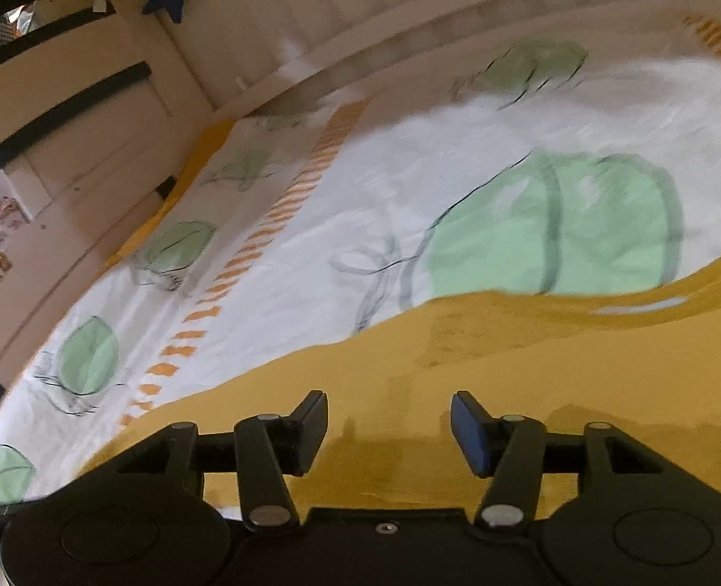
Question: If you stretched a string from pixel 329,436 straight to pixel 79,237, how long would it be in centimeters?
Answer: The distance is about 88.2 cm.

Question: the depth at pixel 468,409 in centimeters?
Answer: It's about 11.5 cm away.

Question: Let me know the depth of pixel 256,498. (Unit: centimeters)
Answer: I'd estimate 6.1 cm.

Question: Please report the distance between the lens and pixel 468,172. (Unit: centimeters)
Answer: Estimated at 41.6 cm.

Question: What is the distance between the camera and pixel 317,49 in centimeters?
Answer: It's about 89.0 cm away.

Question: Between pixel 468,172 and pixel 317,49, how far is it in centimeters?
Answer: About 72.9 cm apart.

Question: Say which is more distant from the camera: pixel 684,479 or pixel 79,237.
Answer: Pixel 79,237 is farther.

